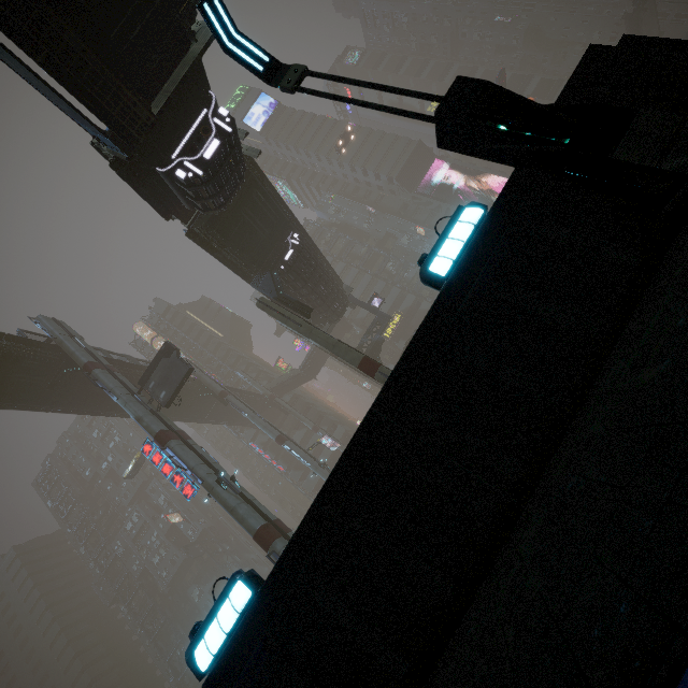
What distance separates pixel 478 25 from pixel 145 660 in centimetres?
15643

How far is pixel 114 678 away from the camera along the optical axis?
65688 millimetres

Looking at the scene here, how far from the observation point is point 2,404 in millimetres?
25594

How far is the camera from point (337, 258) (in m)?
66.9

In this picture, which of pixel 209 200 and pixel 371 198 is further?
pixel 371 198

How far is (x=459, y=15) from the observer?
7994 cm

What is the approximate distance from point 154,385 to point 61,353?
34.3 feet

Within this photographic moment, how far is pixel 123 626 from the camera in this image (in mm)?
76250

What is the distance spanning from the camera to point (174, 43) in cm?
1109

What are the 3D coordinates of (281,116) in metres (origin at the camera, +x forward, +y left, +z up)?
(78.62, 14.37, 51.97)

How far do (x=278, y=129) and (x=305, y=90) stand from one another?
281 ft

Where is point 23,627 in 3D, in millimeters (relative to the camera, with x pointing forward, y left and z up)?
(71250, 66463, -58670)

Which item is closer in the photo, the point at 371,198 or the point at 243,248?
the point at 243,248

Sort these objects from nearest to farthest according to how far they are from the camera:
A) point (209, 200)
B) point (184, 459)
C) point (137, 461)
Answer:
point (209, 200) → point (184, 459) → point (137, 461)

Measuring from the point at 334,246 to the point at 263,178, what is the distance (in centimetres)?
5008

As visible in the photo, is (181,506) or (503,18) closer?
(181,506)

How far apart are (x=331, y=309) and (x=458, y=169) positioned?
2110 inches

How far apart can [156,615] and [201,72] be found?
266ft

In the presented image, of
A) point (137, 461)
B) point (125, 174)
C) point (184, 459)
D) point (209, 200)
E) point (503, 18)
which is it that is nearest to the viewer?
point (125, 174)

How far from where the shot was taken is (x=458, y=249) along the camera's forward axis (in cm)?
463

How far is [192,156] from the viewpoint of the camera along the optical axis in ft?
44.2

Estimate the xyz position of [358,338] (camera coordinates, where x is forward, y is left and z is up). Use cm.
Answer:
(6325, -267, 109)

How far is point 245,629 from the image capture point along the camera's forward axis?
4250 mm
